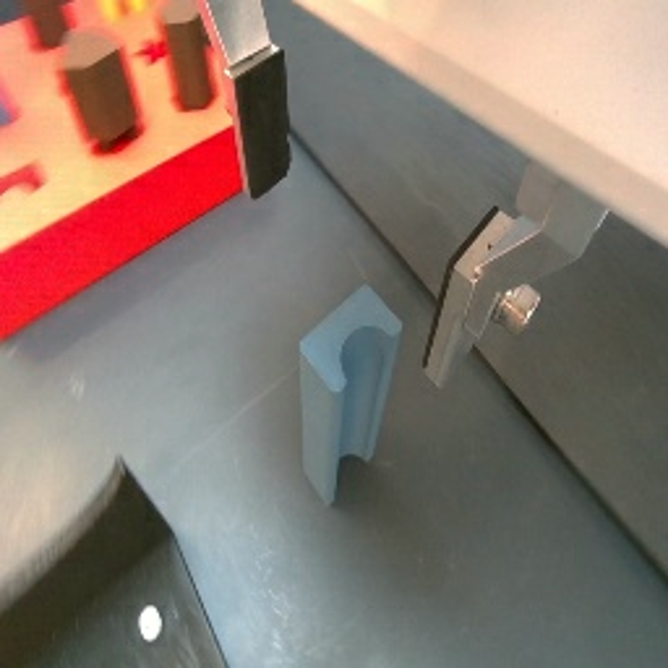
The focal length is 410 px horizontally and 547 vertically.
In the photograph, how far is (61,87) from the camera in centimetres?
33.2

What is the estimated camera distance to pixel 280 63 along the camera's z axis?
12.4cm

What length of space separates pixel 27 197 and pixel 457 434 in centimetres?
31.0

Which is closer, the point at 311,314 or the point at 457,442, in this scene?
the point at 457,442

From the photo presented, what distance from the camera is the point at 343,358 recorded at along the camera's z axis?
0.571ft

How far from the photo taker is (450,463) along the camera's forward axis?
0.819 ft

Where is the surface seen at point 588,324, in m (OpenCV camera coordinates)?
(0.156, -0.004, 0.239)

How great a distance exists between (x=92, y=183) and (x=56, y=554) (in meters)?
0.193

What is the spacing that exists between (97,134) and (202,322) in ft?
0.399

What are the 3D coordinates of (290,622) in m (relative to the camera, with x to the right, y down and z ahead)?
(-0.018, 0.112, 0.209)

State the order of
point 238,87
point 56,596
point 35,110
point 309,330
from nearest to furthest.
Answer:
point 238,87, point 56,596, point 309,330, point 35,110

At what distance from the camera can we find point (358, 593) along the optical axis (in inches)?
8.51

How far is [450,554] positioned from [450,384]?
3.28 inches

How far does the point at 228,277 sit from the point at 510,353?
0.672 feet

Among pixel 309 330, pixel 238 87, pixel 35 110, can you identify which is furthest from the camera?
pixel 35 110

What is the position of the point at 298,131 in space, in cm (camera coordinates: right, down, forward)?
(-2.6, -14.2, 38.1)

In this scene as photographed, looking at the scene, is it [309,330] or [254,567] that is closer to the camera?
[254,567]

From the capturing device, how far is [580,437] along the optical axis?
241 millimetres

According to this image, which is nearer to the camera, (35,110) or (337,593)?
(337,593)

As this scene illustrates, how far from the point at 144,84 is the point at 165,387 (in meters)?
0.199

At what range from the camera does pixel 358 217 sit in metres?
0.344

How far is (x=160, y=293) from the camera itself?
0.993ft

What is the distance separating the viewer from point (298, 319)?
295mm
